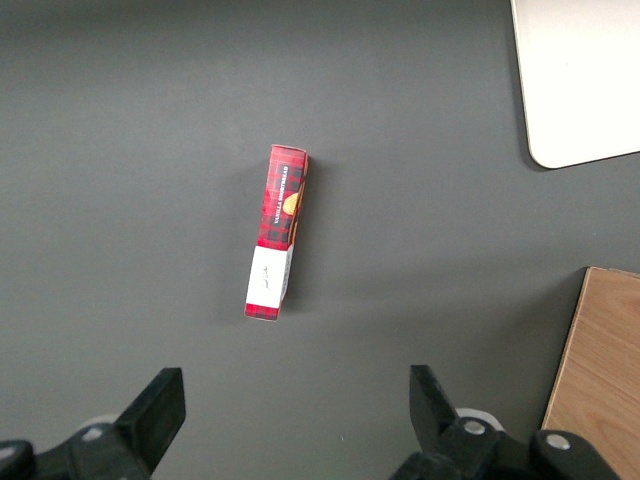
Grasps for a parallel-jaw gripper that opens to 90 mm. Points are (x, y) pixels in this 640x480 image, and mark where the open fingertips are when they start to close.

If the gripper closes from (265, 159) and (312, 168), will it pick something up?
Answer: No

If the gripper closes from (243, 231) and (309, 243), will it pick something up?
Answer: Yes

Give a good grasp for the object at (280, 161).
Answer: [[253, 228], [300, 237]]

